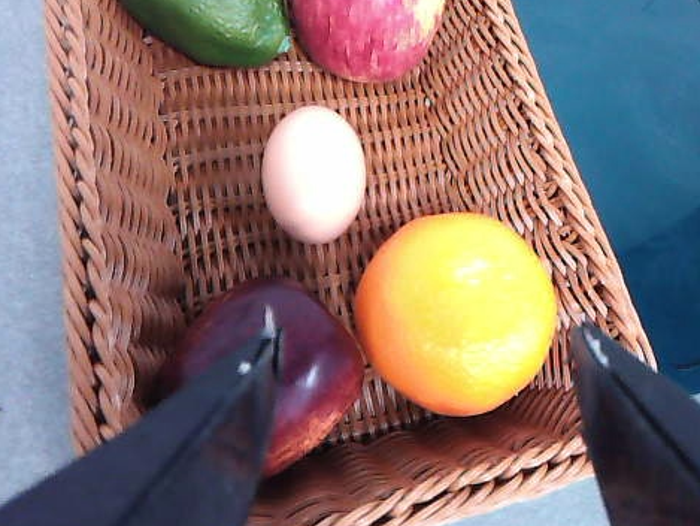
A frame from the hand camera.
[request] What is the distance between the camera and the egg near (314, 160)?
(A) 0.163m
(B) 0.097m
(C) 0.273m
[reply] (C)
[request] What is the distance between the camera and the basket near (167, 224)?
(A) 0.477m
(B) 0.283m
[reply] (B)
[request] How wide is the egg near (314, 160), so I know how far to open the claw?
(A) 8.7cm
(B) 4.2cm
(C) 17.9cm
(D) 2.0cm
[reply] (B)
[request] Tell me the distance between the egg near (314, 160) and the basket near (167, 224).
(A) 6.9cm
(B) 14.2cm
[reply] (A)
